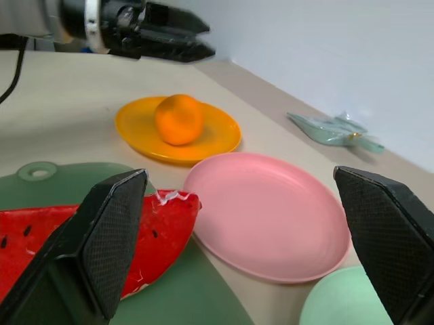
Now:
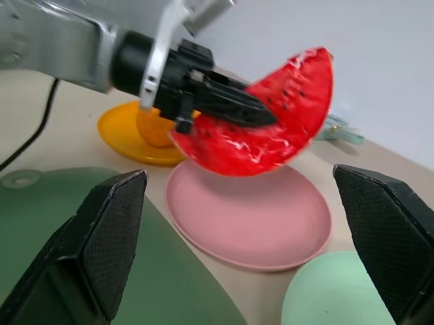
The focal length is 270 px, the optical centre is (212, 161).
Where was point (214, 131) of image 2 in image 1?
moved
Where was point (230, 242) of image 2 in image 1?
[245, 249]
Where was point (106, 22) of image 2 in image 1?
moved
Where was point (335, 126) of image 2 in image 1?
[354, 134]
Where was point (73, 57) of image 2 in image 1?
moved
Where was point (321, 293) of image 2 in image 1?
[338, 310]
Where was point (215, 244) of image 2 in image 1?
[231, 250]
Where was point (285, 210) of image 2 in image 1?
[301, 219]
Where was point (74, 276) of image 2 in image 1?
on the gripper
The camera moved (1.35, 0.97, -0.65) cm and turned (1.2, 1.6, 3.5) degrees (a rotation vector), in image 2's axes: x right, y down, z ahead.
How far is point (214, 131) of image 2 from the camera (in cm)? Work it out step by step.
Same point in image 1: it moved, so can't triangulate
Depth by eye: about 26.0 cm
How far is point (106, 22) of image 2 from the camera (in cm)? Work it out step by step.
Same point in image 1: it moved, so can't triangulate
Depth by eye: about 19.6 cm
